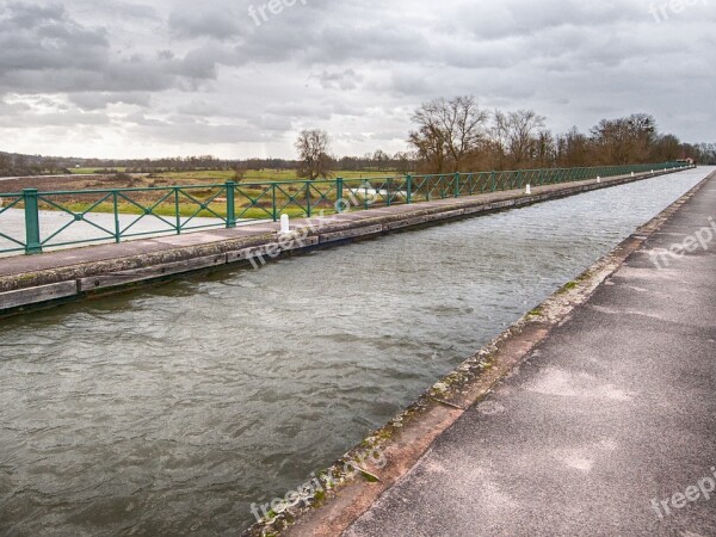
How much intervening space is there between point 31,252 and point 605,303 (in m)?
9.34

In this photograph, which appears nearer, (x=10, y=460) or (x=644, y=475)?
(x=644, y=475)

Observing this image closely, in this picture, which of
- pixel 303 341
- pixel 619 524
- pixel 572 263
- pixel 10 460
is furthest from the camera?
pixel 572 263

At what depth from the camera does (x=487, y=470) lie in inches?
120

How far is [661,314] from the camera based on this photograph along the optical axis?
6.07 meters

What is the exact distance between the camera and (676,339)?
17.2 feet

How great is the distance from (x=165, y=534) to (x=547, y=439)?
236 cm

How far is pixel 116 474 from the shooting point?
12.2 feet

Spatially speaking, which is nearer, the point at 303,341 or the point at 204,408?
the point at 204,408

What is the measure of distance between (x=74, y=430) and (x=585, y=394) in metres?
3.97

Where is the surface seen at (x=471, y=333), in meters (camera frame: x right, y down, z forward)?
(1.40, 0.80, 6.71)

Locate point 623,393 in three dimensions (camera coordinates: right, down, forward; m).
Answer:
(1.95, 0.92, 4.04)

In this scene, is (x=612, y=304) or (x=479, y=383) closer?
(x=479, y=383)

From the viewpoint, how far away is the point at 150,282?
30.7 feet

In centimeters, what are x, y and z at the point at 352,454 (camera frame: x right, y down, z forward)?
(-3, 112, 327)

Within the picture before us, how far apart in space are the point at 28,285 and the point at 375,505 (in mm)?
6825

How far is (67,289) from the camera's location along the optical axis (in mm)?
8002

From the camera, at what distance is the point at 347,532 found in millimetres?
2549

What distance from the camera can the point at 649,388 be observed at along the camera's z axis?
4132 mm

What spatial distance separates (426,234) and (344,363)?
405 inches

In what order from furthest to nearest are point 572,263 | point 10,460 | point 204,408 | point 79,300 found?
point 572,263 → point 79,300 → point 204,408 → point 10,460

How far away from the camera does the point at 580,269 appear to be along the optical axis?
10.6 metres

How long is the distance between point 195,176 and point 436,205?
44.0 metres
